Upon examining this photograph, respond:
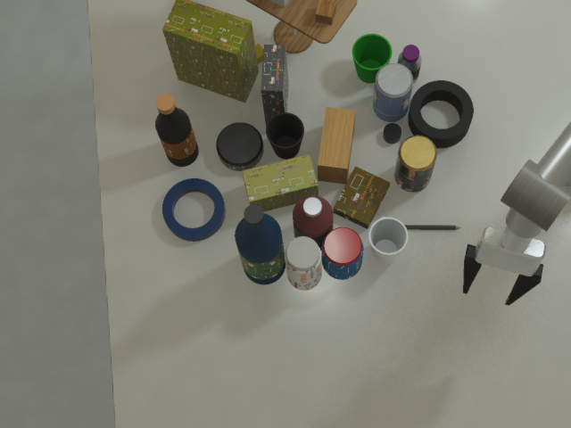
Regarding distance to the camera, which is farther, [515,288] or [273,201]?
[273,201]

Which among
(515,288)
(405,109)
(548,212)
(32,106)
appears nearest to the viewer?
(548,212)

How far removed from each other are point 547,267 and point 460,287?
157 millimetres

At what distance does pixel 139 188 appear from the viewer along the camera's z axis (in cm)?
198.1

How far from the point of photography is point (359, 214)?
1924 mm

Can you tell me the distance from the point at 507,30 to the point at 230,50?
56.1 centimetres

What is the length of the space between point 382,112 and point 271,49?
0.243 m

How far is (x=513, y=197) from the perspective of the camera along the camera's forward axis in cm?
147.6

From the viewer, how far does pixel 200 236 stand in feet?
6.314

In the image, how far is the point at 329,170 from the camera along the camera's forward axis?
1.912 m

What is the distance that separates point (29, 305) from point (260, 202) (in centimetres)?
112.4

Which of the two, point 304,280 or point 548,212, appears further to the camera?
point 304,280

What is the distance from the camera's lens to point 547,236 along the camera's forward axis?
6.320ft

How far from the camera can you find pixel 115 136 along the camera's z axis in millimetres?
2013

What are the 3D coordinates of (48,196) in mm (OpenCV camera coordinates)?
(-632, -46, 2895)

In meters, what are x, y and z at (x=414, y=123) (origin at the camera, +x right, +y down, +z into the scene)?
(0.231, -0.163, 1.948)

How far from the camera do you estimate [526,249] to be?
62.75 inches

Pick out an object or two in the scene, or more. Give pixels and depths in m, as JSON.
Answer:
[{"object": "jar", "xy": [303, 263], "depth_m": 1.776}, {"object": "cup", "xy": [285, 135], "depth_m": 1.994}]
